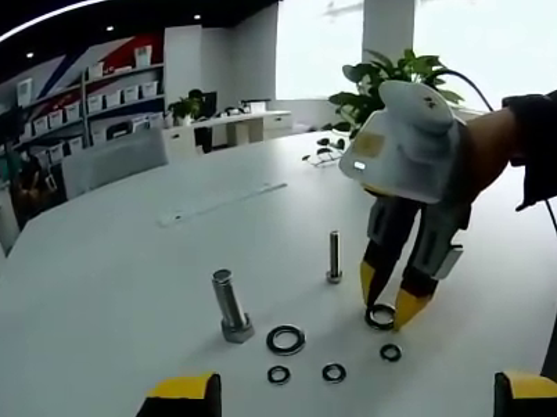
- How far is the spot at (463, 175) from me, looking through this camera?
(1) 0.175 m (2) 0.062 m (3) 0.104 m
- 1
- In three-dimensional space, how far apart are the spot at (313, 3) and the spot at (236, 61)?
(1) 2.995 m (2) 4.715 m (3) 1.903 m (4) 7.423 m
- 3
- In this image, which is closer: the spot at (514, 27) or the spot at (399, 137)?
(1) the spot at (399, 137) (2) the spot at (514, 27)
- 1
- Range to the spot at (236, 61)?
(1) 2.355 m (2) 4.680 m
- 2
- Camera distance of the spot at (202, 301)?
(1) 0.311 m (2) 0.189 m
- 1
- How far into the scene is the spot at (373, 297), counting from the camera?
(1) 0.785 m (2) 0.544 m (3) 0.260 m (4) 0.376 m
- 3
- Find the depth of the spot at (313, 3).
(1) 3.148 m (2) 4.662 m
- 1
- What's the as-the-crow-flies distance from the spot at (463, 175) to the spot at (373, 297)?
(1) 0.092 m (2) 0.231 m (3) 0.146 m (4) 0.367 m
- 3
